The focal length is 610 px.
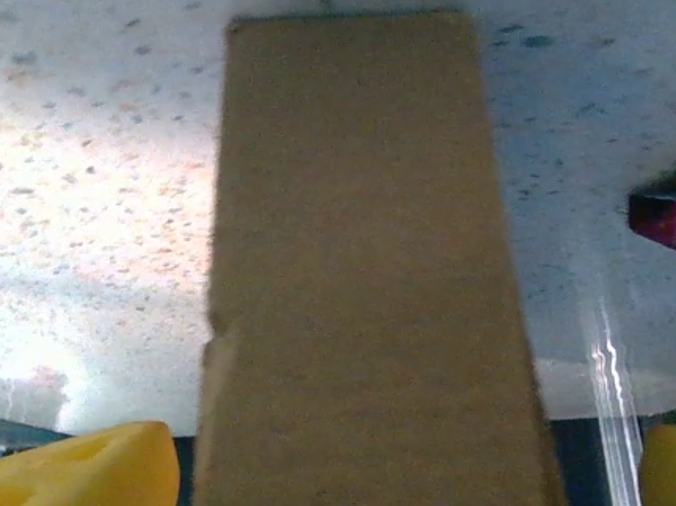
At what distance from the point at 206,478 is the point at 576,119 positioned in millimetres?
101

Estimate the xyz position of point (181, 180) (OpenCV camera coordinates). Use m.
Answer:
(-0.037, -0.018, 0.151)

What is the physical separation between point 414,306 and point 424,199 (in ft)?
0.051

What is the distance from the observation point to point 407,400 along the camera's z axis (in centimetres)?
7.6

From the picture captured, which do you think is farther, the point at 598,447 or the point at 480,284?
the point at 598,447

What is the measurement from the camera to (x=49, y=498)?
0.073 metres

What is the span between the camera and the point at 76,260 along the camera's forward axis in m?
0.199

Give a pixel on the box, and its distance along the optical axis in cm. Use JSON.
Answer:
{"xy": [367, 329], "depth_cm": 8.0}

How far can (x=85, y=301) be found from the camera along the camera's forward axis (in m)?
0.240

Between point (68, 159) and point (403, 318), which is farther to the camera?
point (68, 159)

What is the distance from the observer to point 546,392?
52.6cm

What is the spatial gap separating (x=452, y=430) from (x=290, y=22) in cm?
6.8

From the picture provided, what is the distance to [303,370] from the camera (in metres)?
0.079

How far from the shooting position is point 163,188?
15.4 cm

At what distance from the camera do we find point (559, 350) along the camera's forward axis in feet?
1.176

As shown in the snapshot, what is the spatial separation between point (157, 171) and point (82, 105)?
0.028 meters

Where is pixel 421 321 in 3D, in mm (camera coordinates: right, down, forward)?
(11, 9, 80)

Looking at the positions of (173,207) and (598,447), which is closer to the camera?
(173,207)
